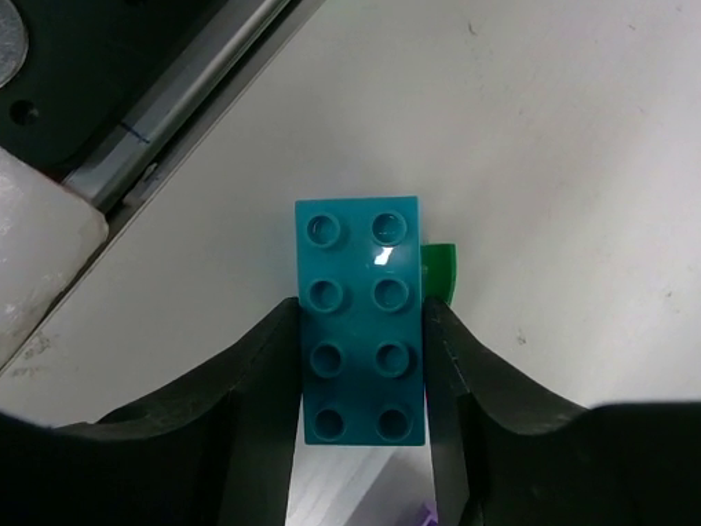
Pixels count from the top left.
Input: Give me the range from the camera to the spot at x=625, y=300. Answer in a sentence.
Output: The estimated depth of the spot at x=625, y=300 from the camera is 186 millimetres.
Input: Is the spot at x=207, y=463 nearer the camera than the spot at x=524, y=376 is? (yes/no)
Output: Yes.
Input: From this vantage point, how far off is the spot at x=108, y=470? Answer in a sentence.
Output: Measured from the camera, the spot at x=108, y=470 is 48 millimetres away.
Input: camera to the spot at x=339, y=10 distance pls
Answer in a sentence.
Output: The distance between the lens and the spot at x=339, y=10 is 157 millimetres.
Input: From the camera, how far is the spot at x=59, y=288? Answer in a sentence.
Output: The spot at x=59, y=288 lies at roughly 143 millimetres from the camera.
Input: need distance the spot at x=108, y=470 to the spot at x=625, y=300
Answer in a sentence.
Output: distance from the spot at x=108, y=470 to the spot at x=625, y=300 is roughly 181 millimetres
